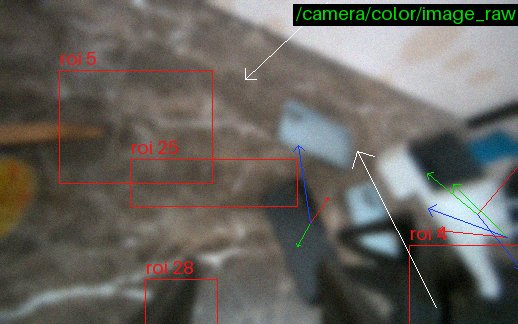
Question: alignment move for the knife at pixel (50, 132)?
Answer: Left: 208 millimetres, up: 30 millimetres

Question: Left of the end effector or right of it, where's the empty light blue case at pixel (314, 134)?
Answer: Right

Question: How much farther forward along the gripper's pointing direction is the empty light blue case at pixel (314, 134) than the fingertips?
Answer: Approximately 243 millimetres

